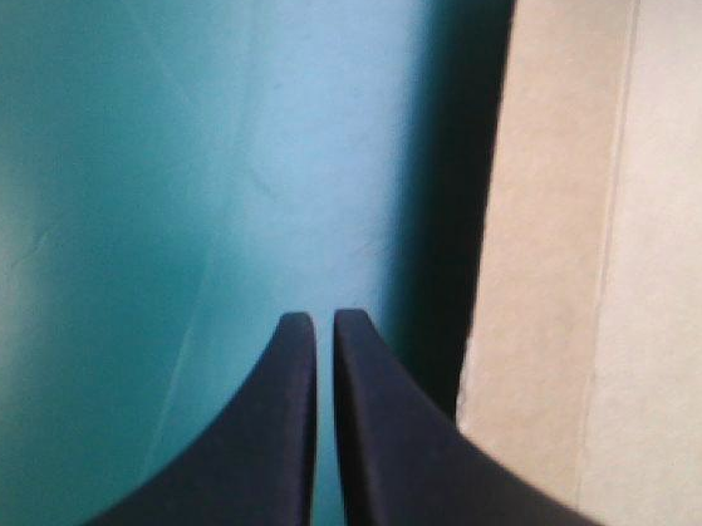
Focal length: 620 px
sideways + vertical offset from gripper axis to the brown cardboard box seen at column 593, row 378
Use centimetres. 12.8 to the right; 11.3 down
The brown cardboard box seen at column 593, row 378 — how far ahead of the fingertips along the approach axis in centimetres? 14.2
